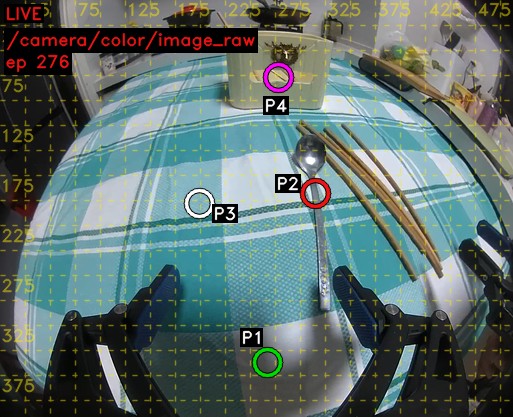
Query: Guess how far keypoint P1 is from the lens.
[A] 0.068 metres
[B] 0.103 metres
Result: [B] 0.103 metres
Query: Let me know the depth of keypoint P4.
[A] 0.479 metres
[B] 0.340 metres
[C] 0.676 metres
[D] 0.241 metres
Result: [D] 0.241 metres
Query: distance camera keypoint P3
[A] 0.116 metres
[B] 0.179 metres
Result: [B] 0.179 metres
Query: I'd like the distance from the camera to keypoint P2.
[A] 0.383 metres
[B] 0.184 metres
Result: [B] 0.184 metres
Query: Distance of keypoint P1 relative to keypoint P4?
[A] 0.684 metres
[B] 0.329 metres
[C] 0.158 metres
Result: [B] 0.329 metres
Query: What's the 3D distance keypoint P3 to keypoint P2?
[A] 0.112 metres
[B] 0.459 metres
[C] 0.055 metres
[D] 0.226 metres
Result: [A] 0.112 metres
